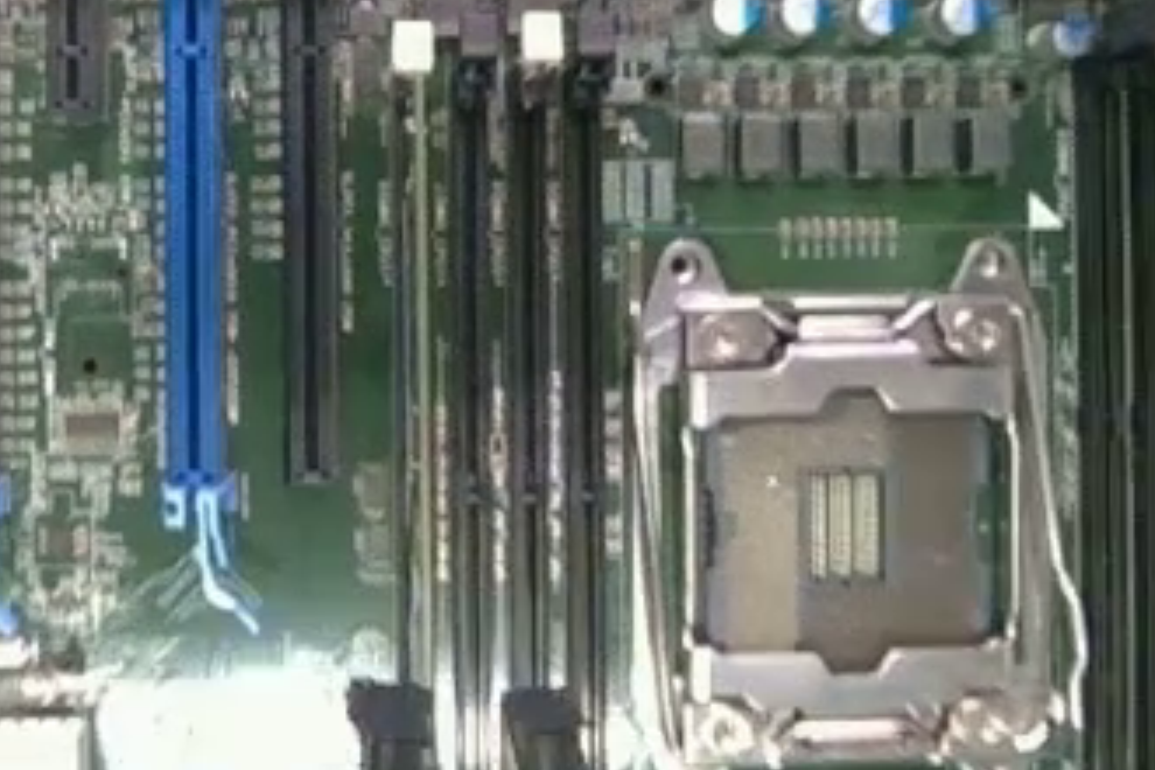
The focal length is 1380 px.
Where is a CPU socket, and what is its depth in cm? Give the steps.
Location: (859, 589)
Opposite edges: (846, 297), (861, 762)
Size in pixels = √((861 − 846)² + (762 − 297)²) = 465 px
Physical size ≈ 8.3 cm
Distance = focal length × physical size ÷ size in pixels = 1380 × 8.3 ÷ 465 = 24.6 cm
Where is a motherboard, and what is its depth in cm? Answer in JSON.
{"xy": [243, 236], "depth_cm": 24.7}
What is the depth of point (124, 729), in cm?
24.5
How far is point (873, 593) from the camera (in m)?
0.246
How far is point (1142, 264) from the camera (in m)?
0.249
